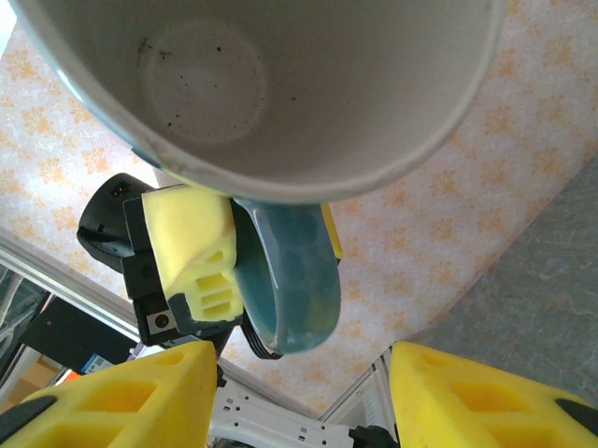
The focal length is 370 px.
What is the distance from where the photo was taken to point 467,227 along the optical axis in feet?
2.362

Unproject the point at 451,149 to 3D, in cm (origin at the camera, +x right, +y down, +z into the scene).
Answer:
(27.6, -13.2, 67.4)

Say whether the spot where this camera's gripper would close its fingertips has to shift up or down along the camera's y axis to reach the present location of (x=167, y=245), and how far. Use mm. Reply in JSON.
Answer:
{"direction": "up", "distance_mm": 28}

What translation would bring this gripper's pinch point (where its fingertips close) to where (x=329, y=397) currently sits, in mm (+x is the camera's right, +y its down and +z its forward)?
(62, 380, 763)

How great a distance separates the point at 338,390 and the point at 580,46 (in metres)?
0.830

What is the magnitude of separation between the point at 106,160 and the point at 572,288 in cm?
79.6

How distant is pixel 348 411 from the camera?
80.0 centimetres

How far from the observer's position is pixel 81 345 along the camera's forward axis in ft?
2.777

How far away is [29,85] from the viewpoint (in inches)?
25.26

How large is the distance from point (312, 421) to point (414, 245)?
396mm

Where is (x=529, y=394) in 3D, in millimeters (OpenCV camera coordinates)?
(41, 31, 65)

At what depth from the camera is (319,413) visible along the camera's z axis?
870mm

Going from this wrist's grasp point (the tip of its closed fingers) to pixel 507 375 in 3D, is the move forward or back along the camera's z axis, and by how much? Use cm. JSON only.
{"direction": "back", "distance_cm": 2.1}

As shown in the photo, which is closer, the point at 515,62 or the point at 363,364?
the point at 515,62

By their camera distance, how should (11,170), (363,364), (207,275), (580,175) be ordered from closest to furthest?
(207,275) < (580,175) < (11,170) < (363,364)

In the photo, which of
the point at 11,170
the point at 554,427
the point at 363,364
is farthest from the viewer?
the point at 363,364

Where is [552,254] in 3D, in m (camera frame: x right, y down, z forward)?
(0.398, 0.053, 0.576)

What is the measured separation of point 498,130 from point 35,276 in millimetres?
942

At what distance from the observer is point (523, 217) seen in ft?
2.336

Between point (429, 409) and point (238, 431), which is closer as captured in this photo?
point (429, 409)

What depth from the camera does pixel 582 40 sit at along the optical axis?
24.18 inches

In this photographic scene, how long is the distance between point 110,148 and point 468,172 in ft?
2.203

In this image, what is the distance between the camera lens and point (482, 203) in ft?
2.313

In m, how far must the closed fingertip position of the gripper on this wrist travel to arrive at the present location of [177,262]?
0.046

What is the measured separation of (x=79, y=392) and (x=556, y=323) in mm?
599

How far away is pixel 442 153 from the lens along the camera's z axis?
0.676 m
